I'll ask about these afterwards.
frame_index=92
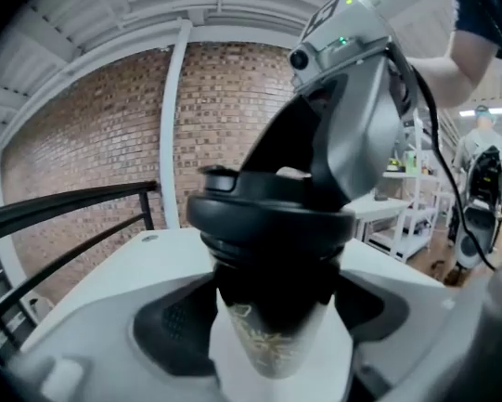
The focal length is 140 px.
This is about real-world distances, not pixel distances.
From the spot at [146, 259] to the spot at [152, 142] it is 1120mm.
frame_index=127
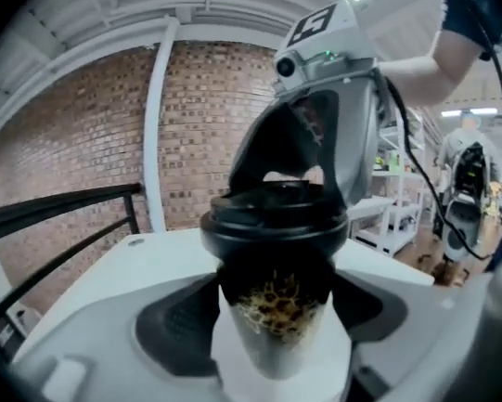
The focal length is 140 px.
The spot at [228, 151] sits 1148mm from the camera.
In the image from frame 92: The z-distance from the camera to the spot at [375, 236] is 1543mm.
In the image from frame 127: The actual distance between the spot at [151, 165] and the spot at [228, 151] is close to 603mm.
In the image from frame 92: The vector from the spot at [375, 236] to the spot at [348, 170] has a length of 2360mm.
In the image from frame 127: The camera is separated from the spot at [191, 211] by 1152mm.
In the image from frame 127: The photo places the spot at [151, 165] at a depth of 901mm.
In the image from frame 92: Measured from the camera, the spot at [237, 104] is 1080mm away.
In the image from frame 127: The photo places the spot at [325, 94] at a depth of 90mm.
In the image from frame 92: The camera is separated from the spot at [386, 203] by 873mm.
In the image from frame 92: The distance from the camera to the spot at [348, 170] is 65mm.
